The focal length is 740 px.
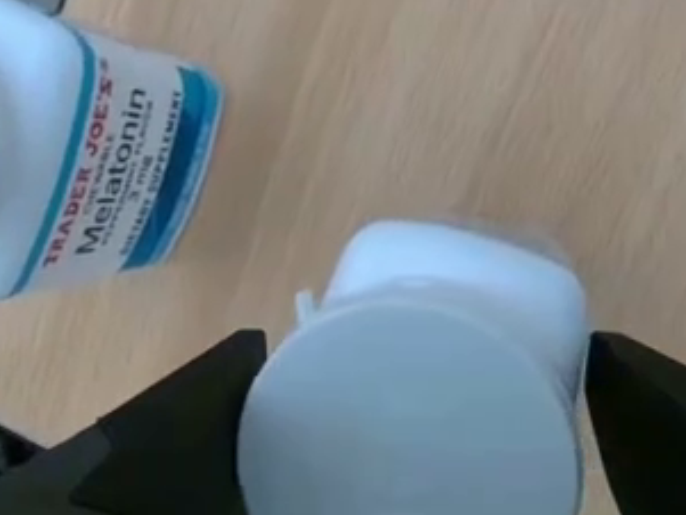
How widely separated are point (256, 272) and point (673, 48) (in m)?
0.10

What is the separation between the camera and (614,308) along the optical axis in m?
0.15

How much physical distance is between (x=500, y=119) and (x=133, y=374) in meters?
0.10

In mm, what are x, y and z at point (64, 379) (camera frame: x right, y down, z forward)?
(-69, 30, 187)

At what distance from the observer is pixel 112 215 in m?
0.14

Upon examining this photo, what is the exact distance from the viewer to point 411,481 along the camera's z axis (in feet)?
0.27

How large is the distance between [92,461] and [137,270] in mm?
114

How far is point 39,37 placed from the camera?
0.12 metres

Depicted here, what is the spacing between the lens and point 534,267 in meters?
0.10

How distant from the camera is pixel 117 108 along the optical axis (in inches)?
5.11

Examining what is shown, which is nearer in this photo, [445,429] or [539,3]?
[445,429]

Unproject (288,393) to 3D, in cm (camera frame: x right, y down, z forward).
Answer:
(-0.6, 1.5, 8.3)

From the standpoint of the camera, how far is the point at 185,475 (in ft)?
0.23

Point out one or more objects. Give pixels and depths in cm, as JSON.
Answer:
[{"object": "white bottle", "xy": [413, 456], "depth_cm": 8.1}]

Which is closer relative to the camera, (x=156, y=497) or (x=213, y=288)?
(x=156, y=497)

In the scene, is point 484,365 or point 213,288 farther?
point 213,288

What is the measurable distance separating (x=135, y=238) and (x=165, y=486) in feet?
0.32

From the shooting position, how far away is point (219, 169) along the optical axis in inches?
6.74
